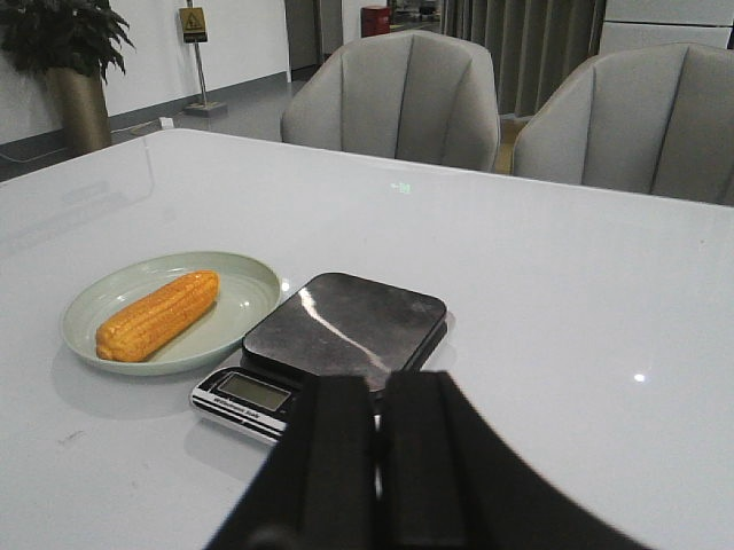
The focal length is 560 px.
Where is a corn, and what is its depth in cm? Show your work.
Location: (154, 320)
Edges: (101, 358), (215, 272)
Apparent size = sqrt((215 - 101)^2 + (358 - 272)^2) = 143 px
Physical size: about 13.0 cm
Depth = focal length * physical size / apparent size = 560 * 13.0 / 143 = 50.9 cm
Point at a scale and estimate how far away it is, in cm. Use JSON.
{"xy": [350, 325], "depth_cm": 47.3}
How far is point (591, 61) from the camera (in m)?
1.09
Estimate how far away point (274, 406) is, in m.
0.41
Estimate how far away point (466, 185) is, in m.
0.87
